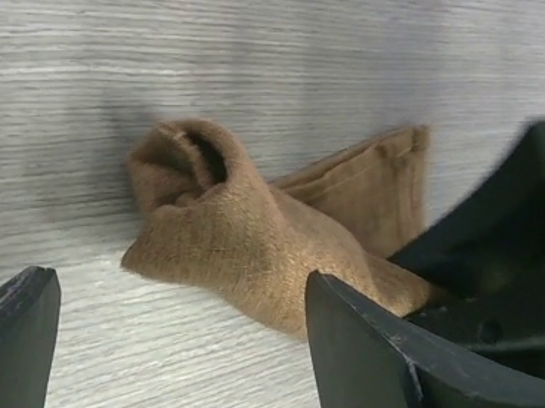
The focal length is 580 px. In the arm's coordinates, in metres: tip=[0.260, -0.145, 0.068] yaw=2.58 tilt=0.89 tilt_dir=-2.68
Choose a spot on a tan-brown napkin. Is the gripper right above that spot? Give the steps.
Tan-brown napkin: at (238, 235)
Spot straight below the gripper: (123, 258)
Offset right in the picture ≈ 0.023 m
Offset up in the picture ≈ 0.009 m
Picture right, in the arm's axes = (cos(yaw), sin(yaw)) = (cos(2.58), sin(2.58)) = (-0.846, 0.533)
Picture up, in the arm's axes = (-sin(yaw), cos(yaw)) = (-0.533, -0.846)
Move = offset right × picture right + offset up × picture up = 0.023 × (-0.846, 0.533) + 0.009 × (-0.533, -0.846) = (-0.024, 0.005) m
Goal = tip + move = (0.260, -0.145) + (-0.024, 0.005) = (0.236, -0.140) m
Length of the move = √((-0.024)² + 0.005²) = 0.025 m
Lined up (within 0.02 m)? 0.025 ≥ 0.02, so no
